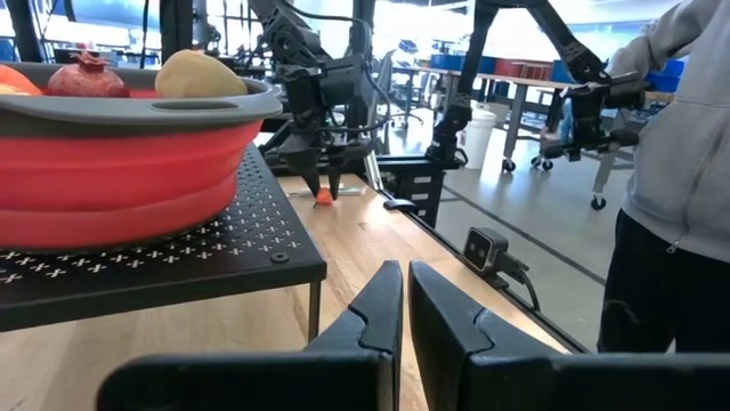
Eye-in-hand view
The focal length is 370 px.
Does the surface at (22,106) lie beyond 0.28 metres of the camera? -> no
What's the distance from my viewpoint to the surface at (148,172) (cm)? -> 16.5 centimetres
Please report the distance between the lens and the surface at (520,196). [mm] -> 3575 millimetres
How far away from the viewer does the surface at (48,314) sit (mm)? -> 158 millimetres
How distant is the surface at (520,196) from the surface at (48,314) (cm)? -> 378.5 centimetres
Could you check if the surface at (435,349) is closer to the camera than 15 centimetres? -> yes
